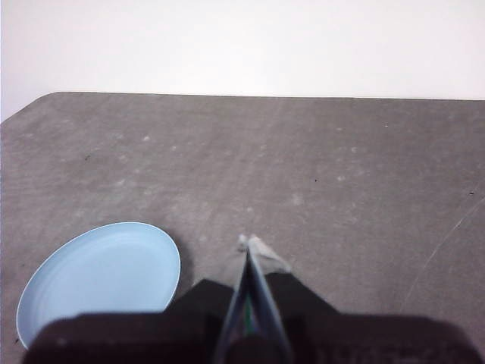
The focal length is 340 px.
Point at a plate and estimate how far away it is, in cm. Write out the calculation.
Position in the image: (102, 277)
Edges: (19, 299), (179, 255)
Apparent size = sqrt((179 - 19)**2 + (299 - 255)**2) = 166 px
Real size ~ 20.4 cm
Distance = focal length * real size / apparent size = 340 * 20.4 / 166 = 41.8 cm
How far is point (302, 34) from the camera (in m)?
0.714
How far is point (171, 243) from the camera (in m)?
0.462
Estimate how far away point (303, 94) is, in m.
0.798
